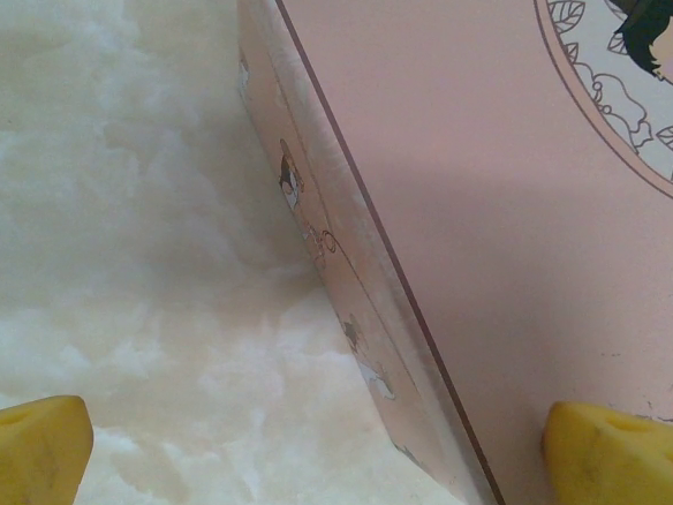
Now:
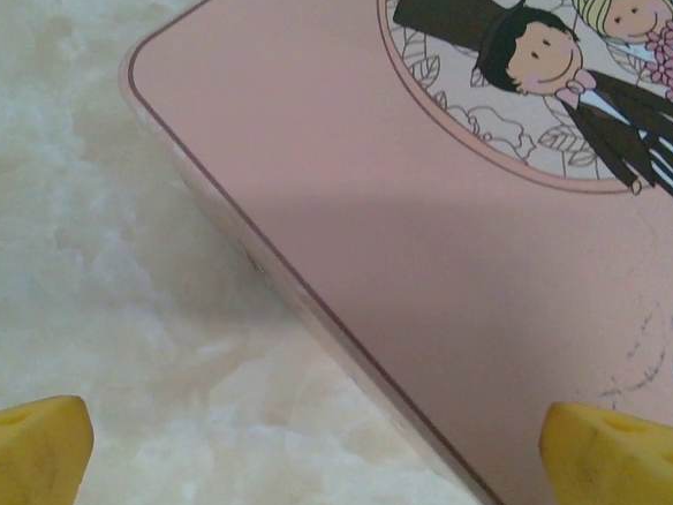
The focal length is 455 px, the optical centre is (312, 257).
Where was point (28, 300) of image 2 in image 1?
[73, 203]
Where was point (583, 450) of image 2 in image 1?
on the gripper
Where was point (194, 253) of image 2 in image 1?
[265, 165]
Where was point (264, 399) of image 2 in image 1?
[339, 328]
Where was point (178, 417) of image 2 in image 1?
[246, 342]
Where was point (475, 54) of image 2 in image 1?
moved
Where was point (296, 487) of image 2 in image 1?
[371, 419]
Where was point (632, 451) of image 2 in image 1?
on the gripper
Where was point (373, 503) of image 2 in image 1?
hidden
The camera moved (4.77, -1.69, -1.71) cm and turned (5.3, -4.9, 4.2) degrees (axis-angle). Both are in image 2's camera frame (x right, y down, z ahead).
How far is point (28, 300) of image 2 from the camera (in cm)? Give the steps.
Same point in image 1: (73, 203)
Lens distortion: small
Without the rotation = (73, 203) rotated by (-5.3, 4.9, -4.2) degrees = (120, 262)
Disparity in x = 120 - 28 = 92 px
Pixels from centre = 120 - 312 = -192 px
Depth = (focal length * move right - pixels from centre * move ahead) / disparity = (455 * 4.77 - (-192) * (-1.71)) / 92 = (2170.35 - 328.32) / 92 = 1842.03 / 92 = 20.0 cm
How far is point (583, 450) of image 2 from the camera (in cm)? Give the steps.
Same point in image 1: it moves with the camera, so can't triangulate
Depth by eye ≈ 8.1 cm
